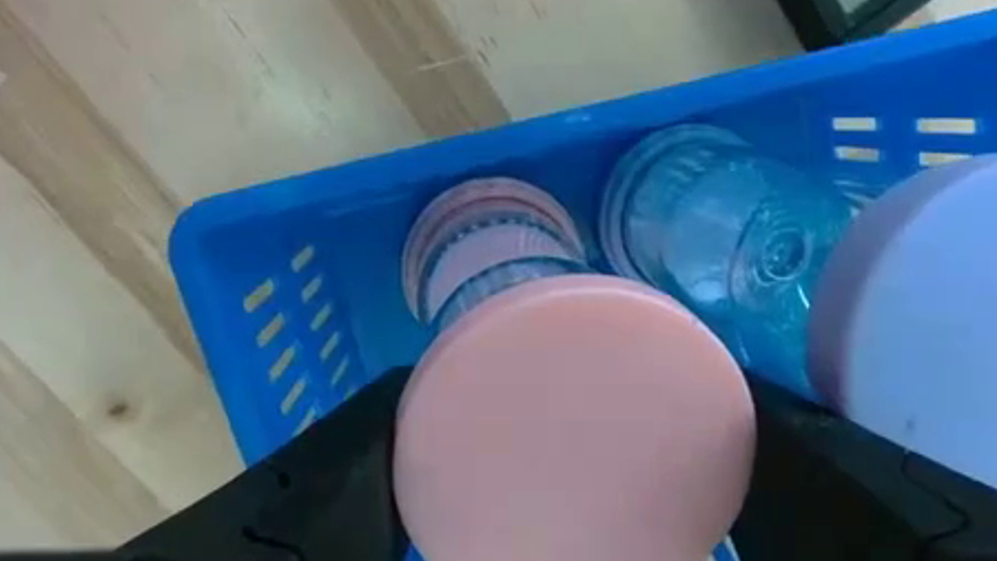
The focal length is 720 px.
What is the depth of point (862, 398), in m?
0.08
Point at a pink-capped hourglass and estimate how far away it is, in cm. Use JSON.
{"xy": [574, 449], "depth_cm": 8.6}
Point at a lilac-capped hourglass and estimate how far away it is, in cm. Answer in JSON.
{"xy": [991, 320], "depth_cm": 8.4}
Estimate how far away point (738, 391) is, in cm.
8.7
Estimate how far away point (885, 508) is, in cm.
6.5
